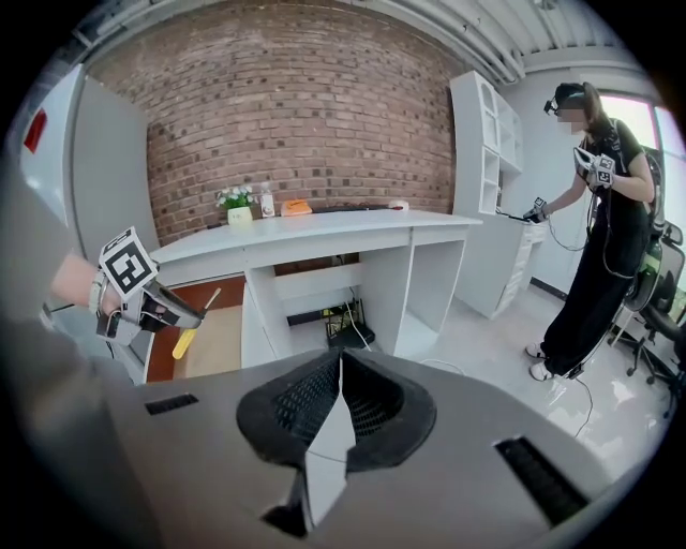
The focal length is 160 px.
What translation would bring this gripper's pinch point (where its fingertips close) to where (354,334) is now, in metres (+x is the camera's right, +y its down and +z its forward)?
(0.069, 0.332, 0.854)

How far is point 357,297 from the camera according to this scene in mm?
1108

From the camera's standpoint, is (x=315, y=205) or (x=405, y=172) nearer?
(x=315, y=205)

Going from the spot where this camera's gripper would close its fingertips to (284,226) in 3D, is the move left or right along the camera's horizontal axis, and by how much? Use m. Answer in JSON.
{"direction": "left", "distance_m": 0.157}

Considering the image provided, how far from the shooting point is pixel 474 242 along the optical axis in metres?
1.060

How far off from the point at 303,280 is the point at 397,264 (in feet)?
1.691

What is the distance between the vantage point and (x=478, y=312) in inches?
42.33

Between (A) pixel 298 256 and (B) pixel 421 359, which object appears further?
(B) pixel 421 359

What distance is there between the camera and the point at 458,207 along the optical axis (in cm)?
112.4

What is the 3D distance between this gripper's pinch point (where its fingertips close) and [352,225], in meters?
0.317

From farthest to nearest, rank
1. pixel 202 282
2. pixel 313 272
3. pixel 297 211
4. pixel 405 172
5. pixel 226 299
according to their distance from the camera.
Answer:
pixel 405 172, pixel 313 272, pixel 297 211, pixel 226 299, pixel 202 282

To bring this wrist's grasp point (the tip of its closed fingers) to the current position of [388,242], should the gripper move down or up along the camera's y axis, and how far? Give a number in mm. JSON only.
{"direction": "up", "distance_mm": 146}

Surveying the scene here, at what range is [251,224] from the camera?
0.585m

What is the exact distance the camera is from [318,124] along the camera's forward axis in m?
0.721

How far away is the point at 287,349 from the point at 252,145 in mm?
1089

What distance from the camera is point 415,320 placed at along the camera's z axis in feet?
3.217

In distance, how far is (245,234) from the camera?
373mm

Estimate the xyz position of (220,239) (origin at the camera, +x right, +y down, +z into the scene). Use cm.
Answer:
(-30.7, -7.9, 34.1)

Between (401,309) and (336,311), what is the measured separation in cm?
61.0

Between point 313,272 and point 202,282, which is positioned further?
point 313,272

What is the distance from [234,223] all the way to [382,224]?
720 mm

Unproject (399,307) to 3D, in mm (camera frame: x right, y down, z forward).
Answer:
(233, 151, 658)

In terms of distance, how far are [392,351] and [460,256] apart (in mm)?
567

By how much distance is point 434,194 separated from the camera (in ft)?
3.745

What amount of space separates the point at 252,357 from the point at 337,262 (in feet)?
2.631

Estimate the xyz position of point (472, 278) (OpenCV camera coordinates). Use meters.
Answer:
(1.048, 0.054, 1.128)

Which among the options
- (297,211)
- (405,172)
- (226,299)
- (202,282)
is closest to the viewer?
(202,282)
